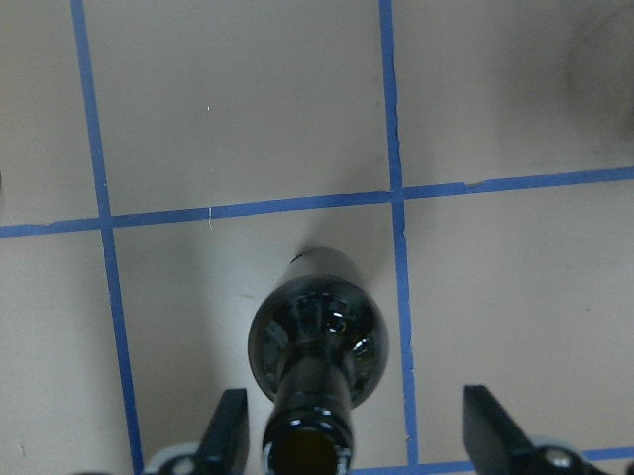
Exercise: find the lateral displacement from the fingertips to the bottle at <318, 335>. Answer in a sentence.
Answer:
The left-right offset of the bottle at <318, 335> with respect to the end effector is 1.3 centimeters left.
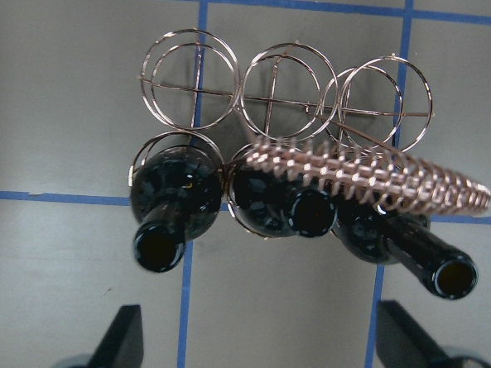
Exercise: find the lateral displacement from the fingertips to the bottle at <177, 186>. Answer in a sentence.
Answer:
The left-right offset of the bottle at <177, 186> with respect to the end effector is 4.8 centimeters left.
